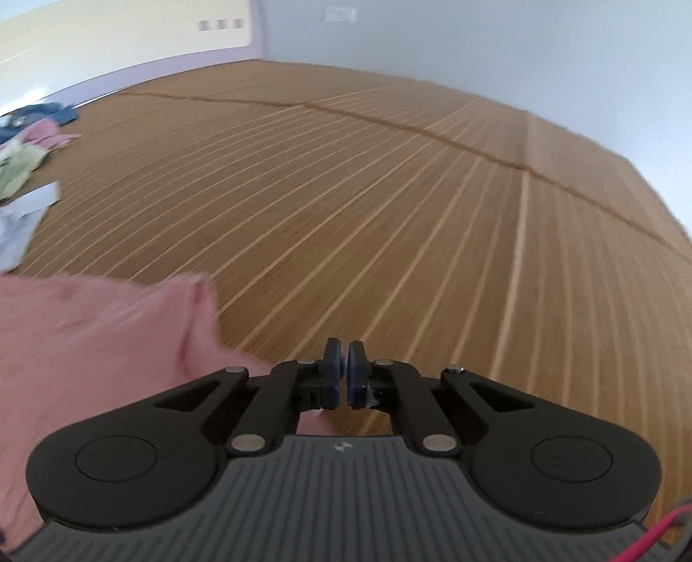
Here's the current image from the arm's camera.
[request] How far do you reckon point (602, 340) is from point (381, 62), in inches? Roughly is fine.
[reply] Around 59 inches
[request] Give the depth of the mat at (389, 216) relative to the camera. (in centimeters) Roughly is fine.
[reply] Around 32 centimeters
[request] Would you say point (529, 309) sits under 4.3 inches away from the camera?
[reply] No
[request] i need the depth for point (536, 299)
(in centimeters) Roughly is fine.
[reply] Around 25 centimeters
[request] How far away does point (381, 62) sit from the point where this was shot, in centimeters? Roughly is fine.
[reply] Around 128 centimeters
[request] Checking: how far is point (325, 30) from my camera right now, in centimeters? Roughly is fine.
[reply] Around 131 centimeters
